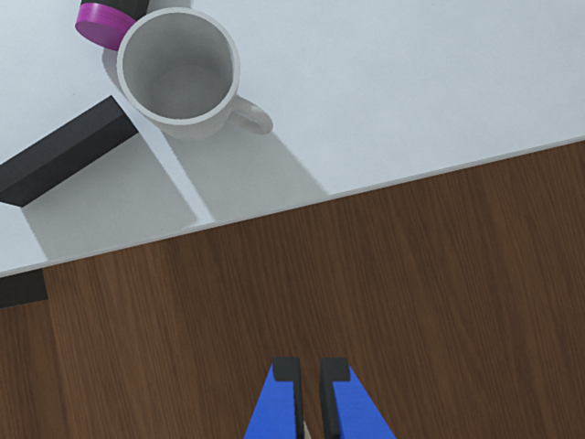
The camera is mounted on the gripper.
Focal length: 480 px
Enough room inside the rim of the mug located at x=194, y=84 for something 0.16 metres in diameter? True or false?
False

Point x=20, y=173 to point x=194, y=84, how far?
0.15 metres

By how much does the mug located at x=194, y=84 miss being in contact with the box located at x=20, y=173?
0.01 metres

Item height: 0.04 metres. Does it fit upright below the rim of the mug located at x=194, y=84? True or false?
True

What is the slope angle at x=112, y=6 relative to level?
17 degrees

